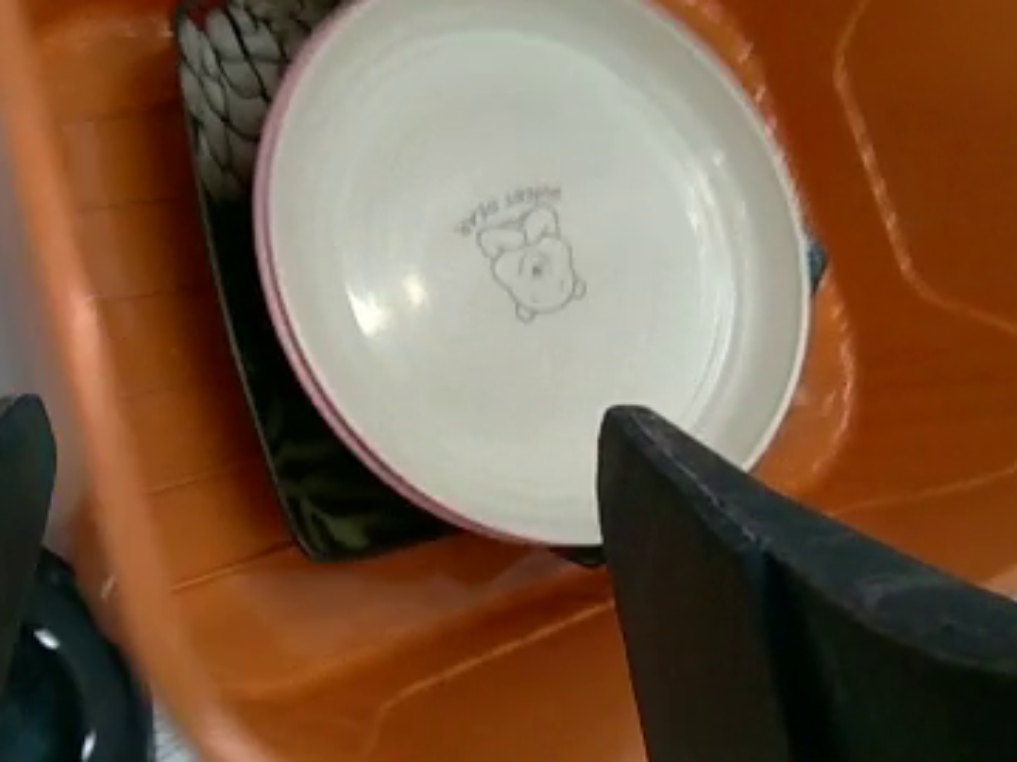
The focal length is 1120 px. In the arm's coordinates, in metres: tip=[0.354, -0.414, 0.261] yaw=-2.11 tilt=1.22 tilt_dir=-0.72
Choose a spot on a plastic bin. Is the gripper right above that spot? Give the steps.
Plastic bin: pixel (1004, 179)
Where the gripper would land: (163, 490)
Error right in the picture: about 0.335 m
Error up in the picture: about 0.142 m
Picture right, in the arm's axes = (cos(yaw), sin(yaw)) = (cos(-2.11), sin(-2.11)) = (-0.513, -0.858)
Picture up, in the arm's axes = (-sin(yaw), cos(yaw)) = (0.858, -0.513)
Move = error right * picture right + error up * picture up = 0.335 * (-0.513, -0.858) + 0.142 * (0.858, -0.513) = (-0.050, -0.360) m
Goal = tip + move = (0.354, -0.414) + (-0.050, -0.360) = (0.304, -0.774) m
Length of the move = sqrt((-0.050)^2 + (-0.360)^2) = 0.363 m
Lined up (within 0.02 m)? 0.363 >= 0.02, so no
